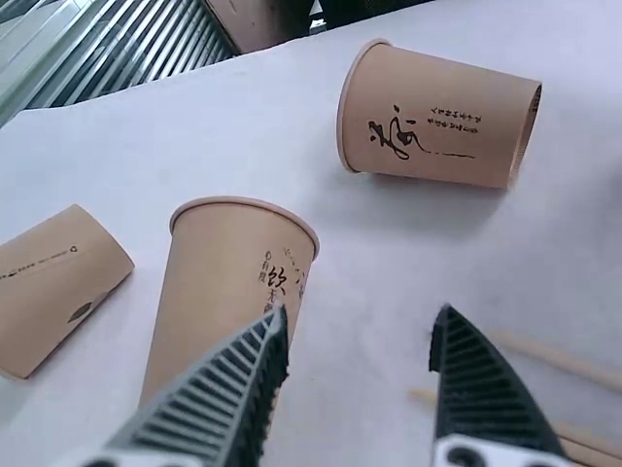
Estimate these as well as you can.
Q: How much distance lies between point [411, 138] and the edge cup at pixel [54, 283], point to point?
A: 8.2 inches.
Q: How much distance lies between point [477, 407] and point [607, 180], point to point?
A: 7.1 inches.
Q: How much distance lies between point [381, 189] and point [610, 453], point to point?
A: 6.7 inches.
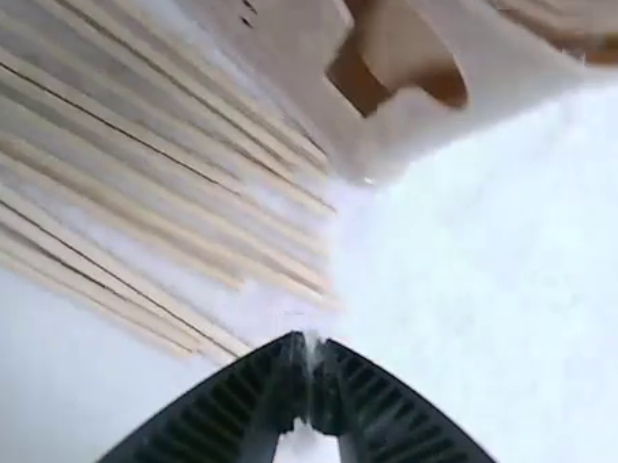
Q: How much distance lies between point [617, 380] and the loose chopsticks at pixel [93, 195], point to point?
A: 9.7 inches.
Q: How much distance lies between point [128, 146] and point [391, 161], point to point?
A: 4.3 inches.
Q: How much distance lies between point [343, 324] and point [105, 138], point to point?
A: 4.9 inches.
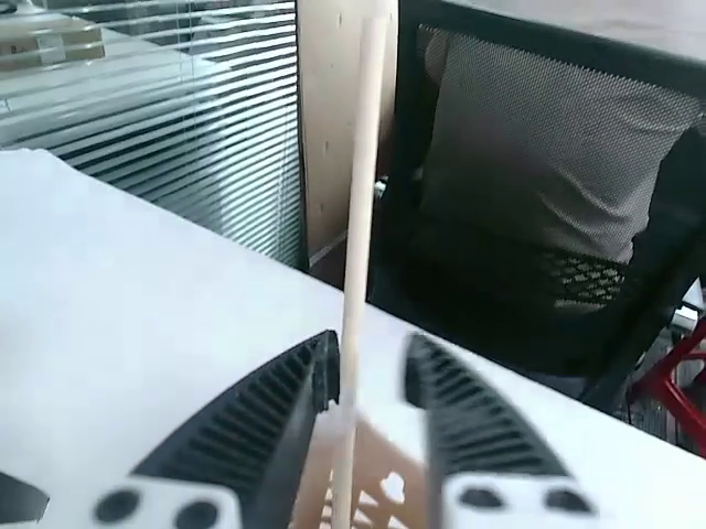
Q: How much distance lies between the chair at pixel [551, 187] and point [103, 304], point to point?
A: 20.1 inches.
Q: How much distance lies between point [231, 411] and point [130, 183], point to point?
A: 36.7 inches.
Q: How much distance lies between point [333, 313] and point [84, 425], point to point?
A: 8.6 inches.
